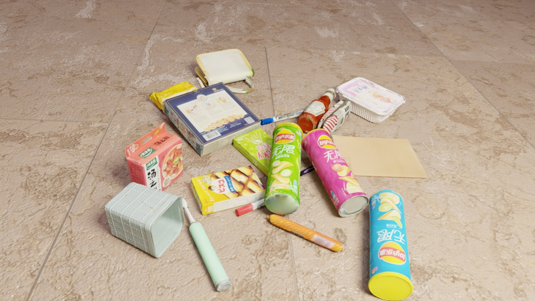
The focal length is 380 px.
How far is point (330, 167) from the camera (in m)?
0.81
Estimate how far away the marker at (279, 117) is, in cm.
106.7
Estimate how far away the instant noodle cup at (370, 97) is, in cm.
113.0
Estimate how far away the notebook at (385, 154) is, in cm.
96.7
